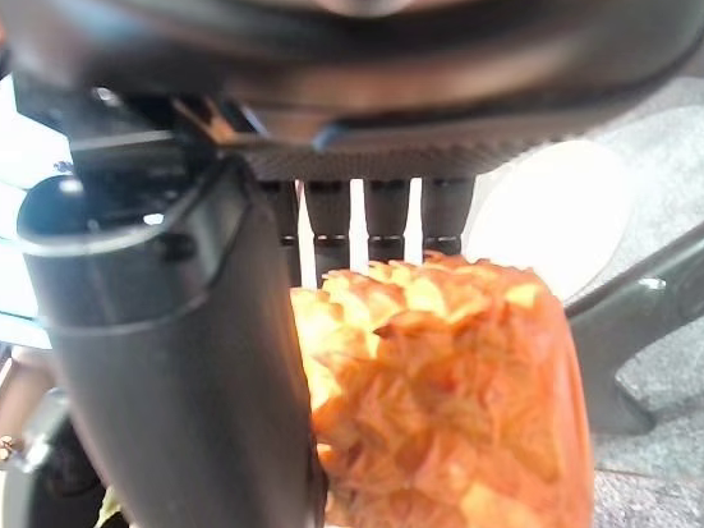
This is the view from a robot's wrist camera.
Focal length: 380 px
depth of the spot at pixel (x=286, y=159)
0.071 m
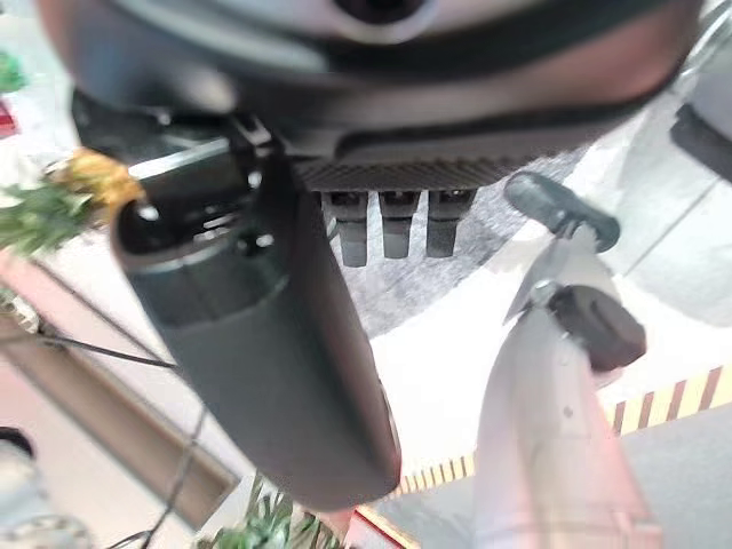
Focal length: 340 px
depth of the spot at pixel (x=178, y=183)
0.054 m
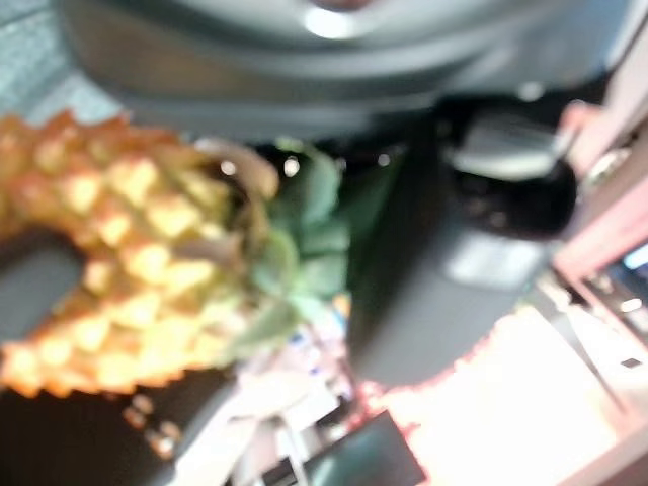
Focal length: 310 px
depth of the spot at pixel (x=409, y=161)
0.069 m
